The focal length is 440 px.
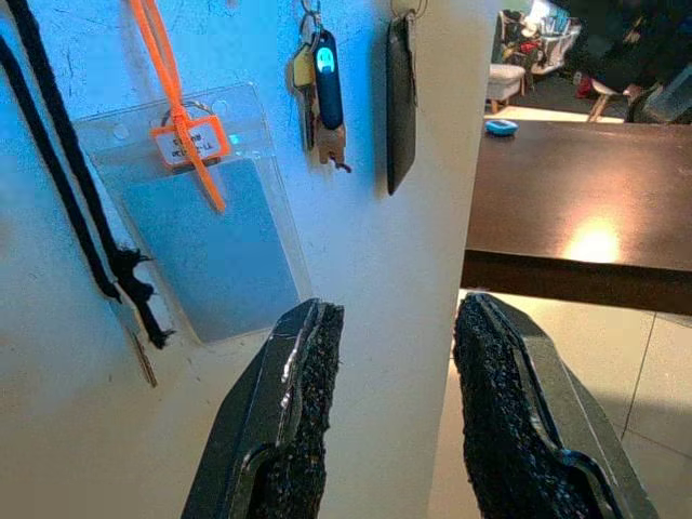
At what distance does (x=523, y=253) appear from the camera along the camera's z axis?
532 mm

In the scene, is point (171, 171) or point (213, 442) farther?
point (171, 171)

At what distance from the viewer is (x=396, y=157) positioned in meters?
0.269

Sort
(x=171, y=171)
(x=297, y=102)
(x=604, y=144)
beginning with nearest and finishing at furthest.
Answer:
(x=171, y=171)
(x=297, y=102)
(x=604, y=144)

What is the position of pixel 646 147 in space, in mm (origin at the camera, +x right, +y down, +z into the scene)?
(592, -217, 880)

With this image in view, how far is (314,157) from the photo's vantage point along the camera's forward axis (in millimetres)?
234

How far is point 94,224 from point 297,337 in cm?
9.4

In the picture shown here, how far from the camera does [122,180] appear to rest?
0.145 meters

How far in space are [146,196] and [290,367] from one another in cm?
10.0

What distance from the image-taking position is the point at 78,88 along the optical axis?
0.418 ft

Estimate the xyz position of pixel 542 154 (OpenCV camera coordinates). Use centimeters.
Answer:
(37.9, -20.1, 87.0)

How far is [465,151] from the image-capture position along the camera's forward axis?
0.402 metres

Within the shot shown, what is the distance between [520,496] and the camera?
67 mm

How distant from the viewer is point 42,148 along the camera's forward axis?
0.124 m

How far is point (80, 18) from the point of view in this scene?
0.400 ft

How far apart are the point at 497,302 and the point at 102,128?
0.127 meters

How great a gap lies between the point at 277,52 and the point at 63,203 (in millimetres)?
110

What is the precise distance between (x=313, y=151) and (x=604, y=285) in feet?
1.455

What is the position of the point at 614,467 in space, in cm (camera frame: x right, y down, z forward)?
(3.8, 3.0, 6.2)

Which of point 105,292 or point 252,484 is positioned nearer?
point 252,484

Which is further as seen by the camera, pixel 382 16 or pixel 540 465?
pixel 382 16

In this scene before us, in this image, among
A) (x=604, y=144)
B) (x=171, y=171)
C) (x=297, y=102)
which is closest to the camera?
(x=171, y=171)

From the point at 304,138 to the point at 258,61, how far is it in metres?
0.048
